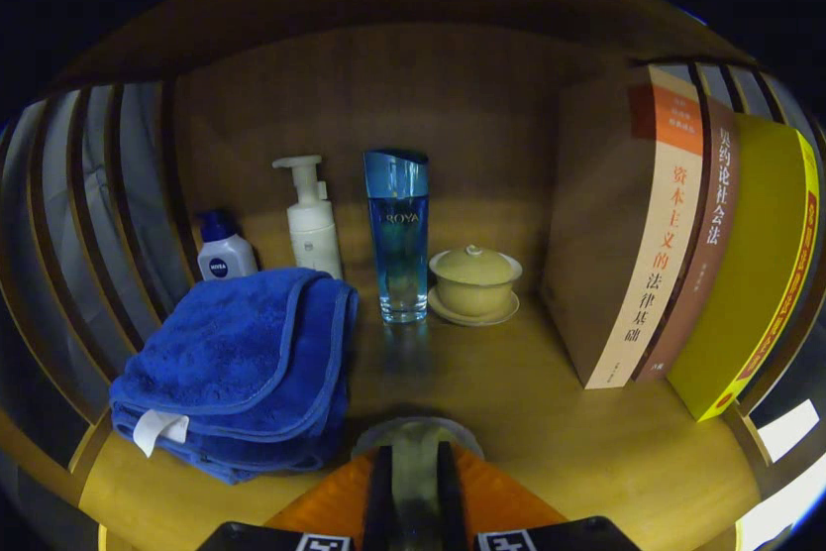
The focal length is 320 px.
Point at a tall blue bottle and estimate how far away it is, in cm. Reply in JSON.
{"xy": [396, 237], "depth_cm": 28.2}
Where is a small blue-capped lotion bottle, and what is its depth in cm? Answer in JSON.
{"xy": [225, 252], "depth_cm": 30.8}
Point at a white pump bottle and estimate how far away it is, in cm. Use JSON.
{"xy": [310, 216], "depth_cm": 29.5}
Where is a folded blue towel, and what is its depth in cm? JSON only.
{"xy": [242, 372], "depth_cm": 17.6}
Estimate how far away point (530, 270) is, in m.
0.373
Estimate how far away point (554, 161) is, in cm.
28.6
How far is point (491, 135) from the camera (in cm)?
27.5
